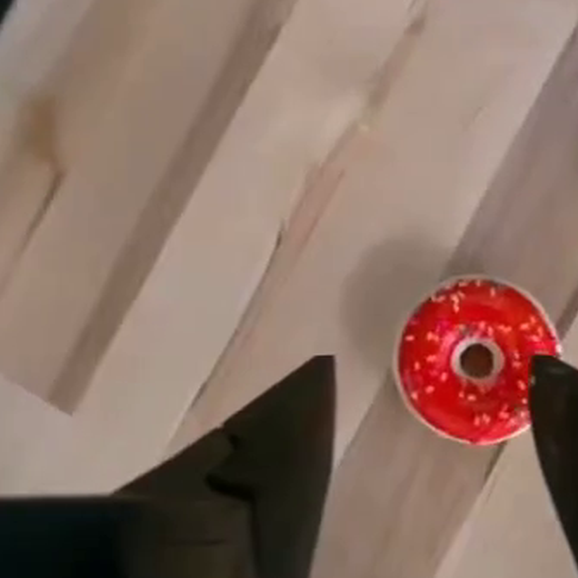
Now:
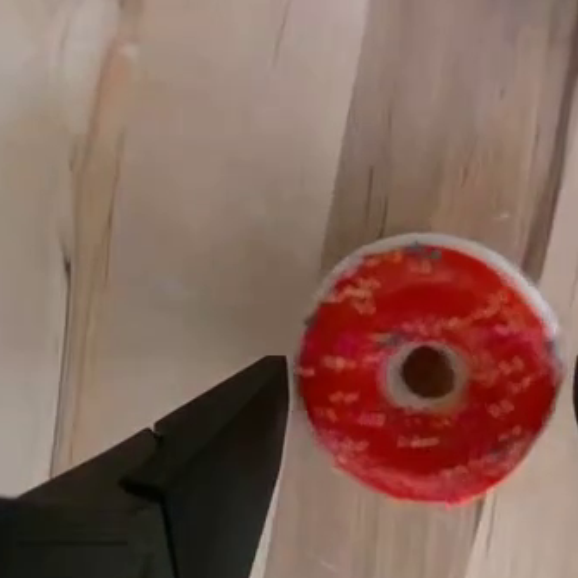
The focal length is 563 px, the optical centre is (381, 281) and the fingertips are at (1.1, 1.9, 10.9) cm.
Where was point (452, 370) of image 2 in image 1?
[492, 362]
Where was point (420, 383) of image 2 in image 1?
[470, 368]
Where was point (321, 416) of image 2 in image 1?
[410, 366]
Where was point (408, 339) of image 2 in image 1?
[471, 334]
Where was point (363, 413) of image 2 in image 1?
[435, 369]
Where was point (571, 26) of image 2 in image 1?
out of view
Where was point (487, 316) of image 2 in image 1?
[522, 329]
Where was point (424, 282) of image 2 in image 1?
[490, 302]
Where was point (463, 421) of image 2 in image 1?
[492, 392]
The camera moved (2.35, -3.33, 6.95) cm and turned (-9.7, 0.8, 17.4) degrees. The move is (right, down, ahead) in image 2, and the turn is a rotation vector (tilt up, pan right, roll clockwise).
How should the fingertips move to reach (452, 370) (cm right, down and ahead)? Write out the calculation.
In image 1: (492, 362)
Lens distortion: small
With the camera's turn undone = (492, 362) rotated by (9.7, -0.8, -17.4) degrees = (488, 232)
Parallax in y = 232 − 370 = -138 px
Pixels from centre = 232 − 281 = -49 px
Depth = (focal length × move down − pixels from centre × move ahead) / parallax = (563 × (-3.33) − (-49) × 6.95) / (-138) = (-1874.79 − (-340.55)) / (-138) = -1534.24 / (-138) = 11.1 cm
Right of the camera = (x − centre x) × depth / focal length = (452 − 381) × 11.1 / 563 = 1.4 cm
Down from the camera = (y − centre y) × depth / focal length = (370 − 281) × 11.1 / 563 = 1.8 cm
From the fingertips = (right, down, depth) − fingertips = (1.4, 1.8, 11.1) − (1.1, 1.9, 10.9) = (0.3, -0.1, 0.2) cm
Between the fingers? yes
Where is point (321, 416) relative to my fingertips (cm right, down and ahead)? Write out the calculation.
In image 1: (410, 366)
Lens distortion: small
With the camera's turn undone = (410, 366) rotated by (9.7, -0.8, -17.4) degrees = (412, 260)
Parallax in y = 260 − 416 = -156 px
Pixels from centre = 260 − 281 = -21 px
Depth = (focal length × move down − pixels from centre × move ahead) / parallax = (563 × (-3.33) − (-21) × 6.95) / (-156) = (-1874.79 − (-145.95)) / (-156) = -1728.84 / (-156) = 11.1 cm
Right of the camera = (x − centre x) × depth / focal length = (321 − 381) × 11.1 / 563 = -1.2 cm
Down from the camera = (y − centre y) × depth / focal length = (416 − 281) × 11.1 / 563 = 2.7 cm
From the fingertips = (right, down, depth) − fingertips = (-1.2, 2.7, 11.1) − (1.1, 1.9, 10.9) = (-2.3, 0.8, 0.2) cm
Between the fingers? maybe
